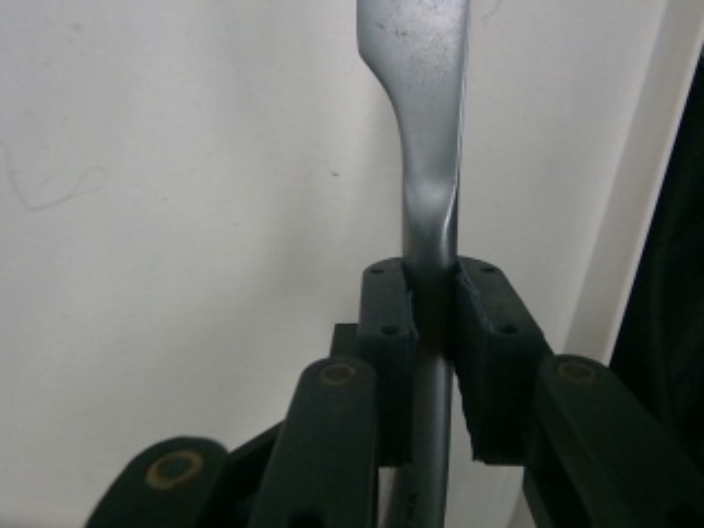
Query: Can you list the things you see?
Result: I see a silver metal knife, my dark gripper fingers, a white surface with a raised edge, and a dark area on the right.
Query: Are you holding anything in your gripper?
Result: Yes, I'm holding a silver metal knife between my fingers.
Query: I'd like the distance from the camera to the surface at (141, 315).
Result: 13.0 cm
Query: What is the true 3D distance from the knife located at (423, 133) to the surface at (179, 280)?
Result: 7.8 cm
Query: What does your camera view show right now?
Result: My dark gripper is closed around a silver metal knife in front of a plain white surface, with a dark area off to the right.
